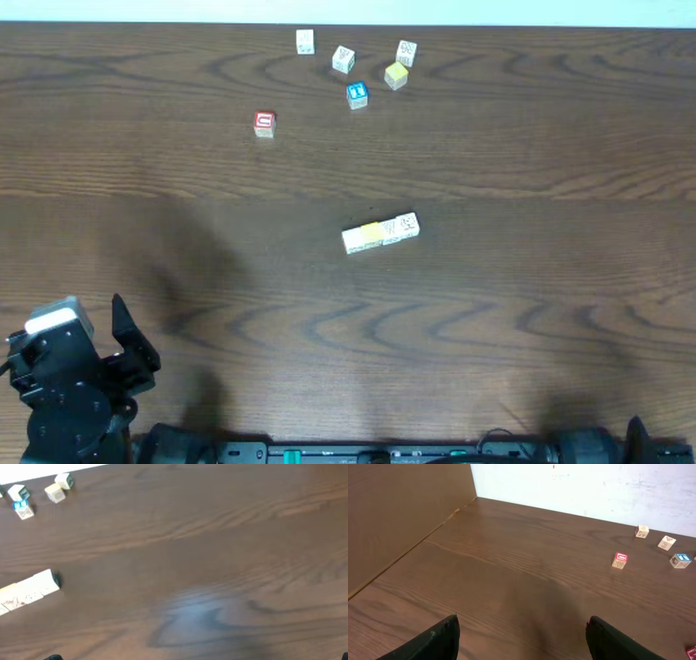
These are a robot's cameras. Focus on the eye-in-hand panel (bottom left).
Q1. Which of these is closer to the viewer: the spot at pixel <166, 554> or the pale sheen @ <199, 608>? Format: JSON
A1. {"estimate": "pale sheen @ <199, 608>"}

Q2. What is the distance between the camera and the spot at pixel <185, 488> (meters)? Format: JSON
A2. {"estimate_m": 0.674}

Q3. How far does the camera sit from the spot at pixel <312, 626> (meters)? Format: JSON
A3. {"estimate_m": 0.401}

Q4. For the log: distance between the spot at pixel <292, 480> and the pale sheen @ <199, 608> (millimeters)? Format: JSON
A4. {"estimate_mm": 408}

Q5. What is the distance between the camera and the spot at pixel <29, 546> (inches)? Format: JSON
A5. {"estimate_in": 24.1}

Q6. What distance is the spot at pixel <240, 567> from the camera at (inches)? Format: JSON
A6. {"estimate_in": 19.5}

